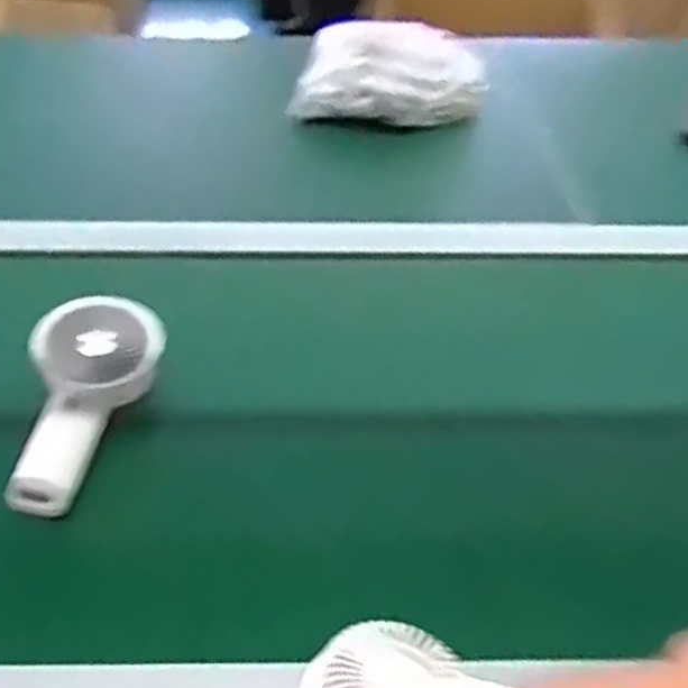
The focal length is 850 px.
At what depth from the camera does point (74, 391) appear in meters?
0.59

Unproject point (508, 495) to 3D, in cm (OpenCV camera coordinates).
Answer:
(12.8, 12.5, 70.4)

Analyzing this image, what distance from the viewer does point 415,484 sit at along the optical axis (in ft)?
2.32

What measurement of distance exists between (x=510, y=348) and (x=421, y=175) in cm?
32.5

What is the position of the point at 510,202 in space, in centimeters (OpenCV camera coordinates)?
(16.8, -14.1, 100.4)

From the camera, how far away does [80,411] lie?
58.0cm

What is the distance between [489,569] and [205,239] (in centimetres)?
35.6

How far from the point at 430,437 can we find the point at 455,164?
0.39 meters

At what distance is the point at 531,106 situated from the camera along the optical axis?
101.6 centimetres

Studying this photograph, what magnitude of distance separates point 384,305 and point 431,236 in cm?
7.9

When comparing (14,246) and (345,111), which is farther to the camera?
(345,111)

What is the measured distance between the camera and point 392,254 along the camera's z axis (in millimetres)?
724

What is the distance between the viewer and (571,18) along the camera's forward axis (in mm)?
2157

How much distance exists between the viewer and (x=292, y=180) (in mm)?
988

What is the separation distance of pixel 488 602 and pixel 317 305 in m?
0.29

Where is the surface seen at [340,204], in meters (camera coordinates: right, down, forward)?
(-0.011, -0.147, 1.007)

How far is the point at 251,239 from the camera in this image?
27.66 inches

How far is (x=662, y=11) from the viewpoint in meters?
2.27

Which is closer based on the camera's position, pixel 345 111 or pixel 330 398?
pixel 330 398

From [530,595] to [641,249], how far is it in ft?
0.97
